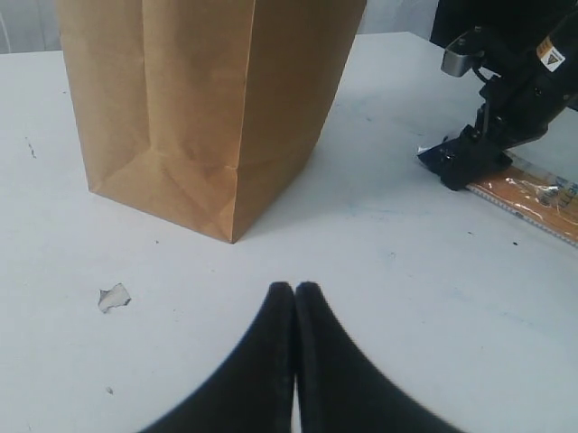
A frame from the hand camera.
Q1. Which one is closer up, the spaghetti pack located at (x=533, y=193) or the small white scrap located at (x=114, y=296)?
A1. the small white scrap

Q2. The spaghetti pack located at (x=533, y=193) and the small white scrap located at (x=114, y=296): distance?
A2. 369 millimeters

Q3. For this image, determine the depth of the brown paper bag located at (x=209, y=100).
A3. 241 millimeters

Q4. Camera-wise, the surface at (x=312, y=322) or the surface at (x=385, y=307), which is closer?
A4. the surface at (x=312, y=322)

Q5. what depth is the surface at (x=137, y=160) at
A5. 290 millimeters

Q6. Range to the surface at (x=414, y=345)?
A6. 274 millimeters

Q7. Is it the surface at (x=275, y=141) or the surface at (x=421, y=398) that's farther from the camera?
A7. the surface at (x=275, y=141)

